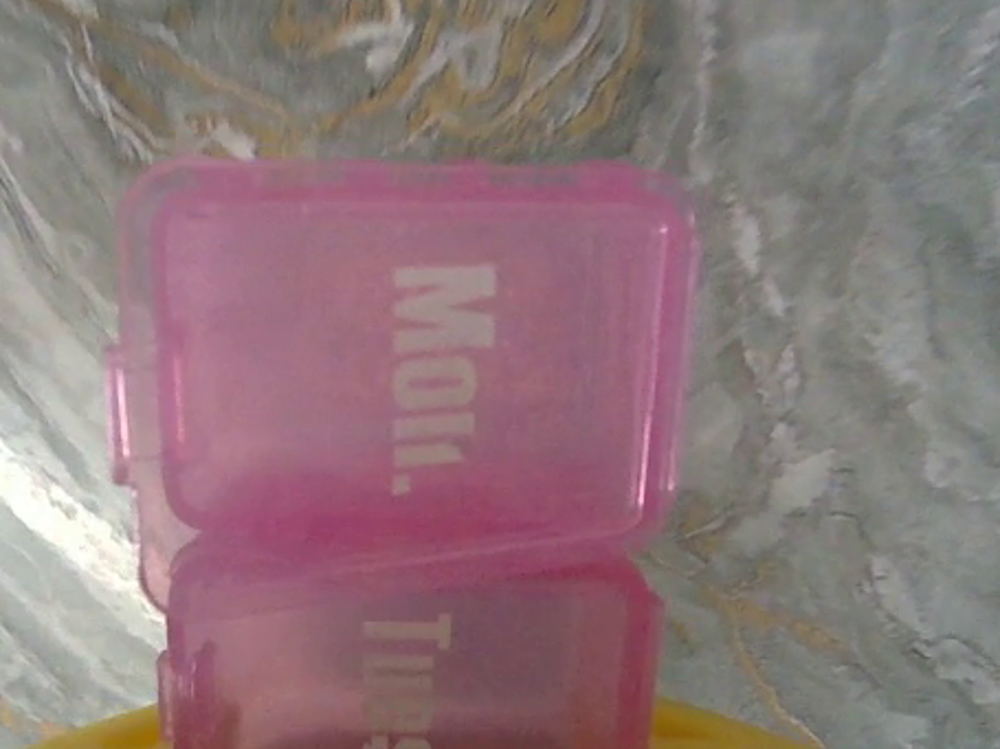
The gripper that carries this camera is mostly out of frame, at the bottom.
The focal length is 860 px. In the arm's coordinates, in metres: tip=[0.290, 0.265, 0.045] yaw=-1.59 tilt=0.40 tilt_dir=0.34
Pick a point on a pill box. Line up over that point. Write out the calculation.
Pill box: pixel (407, 545)
Where the gripper would land: (399, 736)
Offset right in the picture ~ 0.004 m
Offset up in the picture ~ 0.027 m
Picture right, in the arm's axes = (cos(yaw), sin(yaw)) = (cos(-1.59), sin(-1.59)) = (-0.019, -1.000)
Picture up, in the arm's axes = (-sin(yaw), cos(yaw)) = (1.000, -0.019)
Move = offset right * picture right + offset up * picture up = 0.004 * (-0.019, -1.000) + 0.027 * (1.000, -0.019) = (0.027, -0.005) m
Target = tip + move = (0.290, 0.265) + (0.027, -0.005) = (0.317, 0.260) m
Distance to move = sqrt(0.027**2 + (-0.005)**2) = 0.027 m
Lined up to begin with (within 0.02 m)? 0.027 >= 0.02, so no
